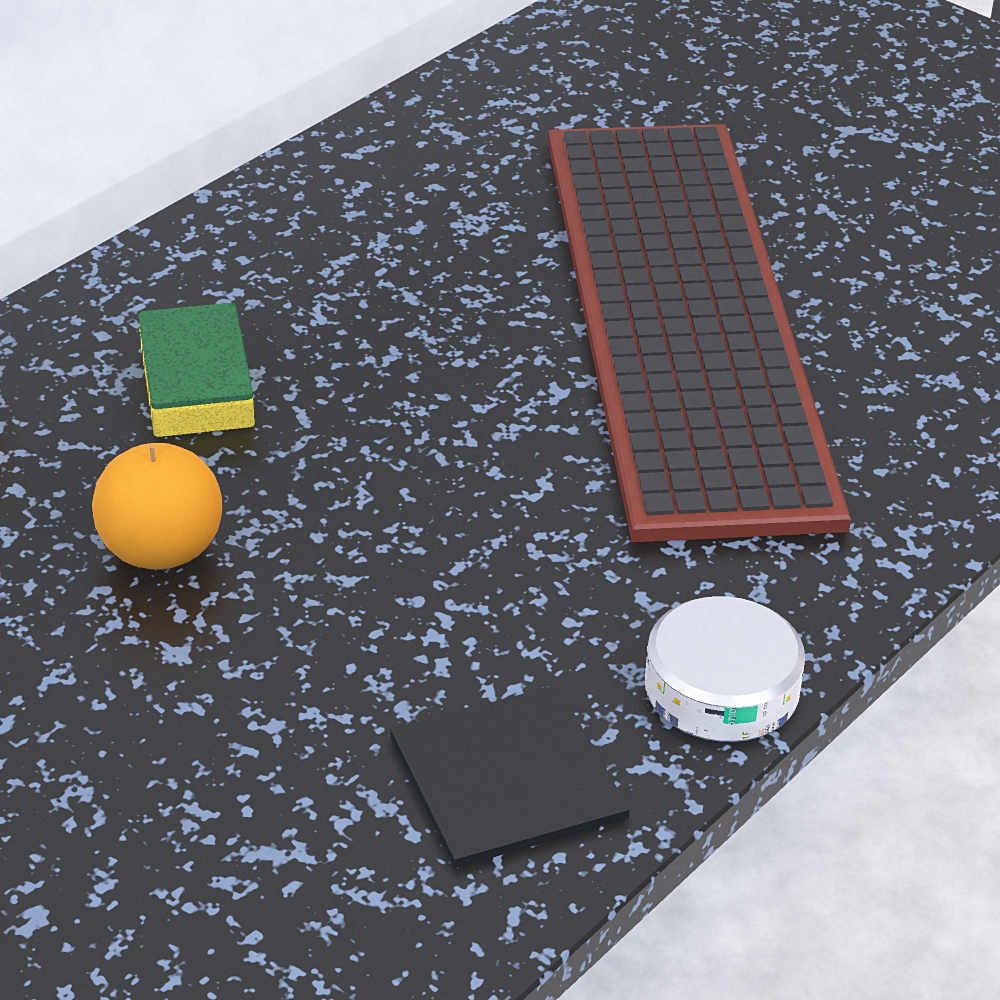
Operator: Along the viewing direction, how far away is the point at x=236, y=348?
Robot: Its depth is about 1.50 meters.
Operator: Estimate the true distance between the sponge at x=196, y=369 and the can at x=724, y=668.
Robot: I get 0.40 meters.
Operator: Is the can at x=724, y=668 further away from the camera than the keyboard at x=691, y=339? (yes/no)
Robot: no
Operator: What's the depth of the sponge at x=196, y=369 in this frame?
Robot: I'd estimate 1.48 meters.
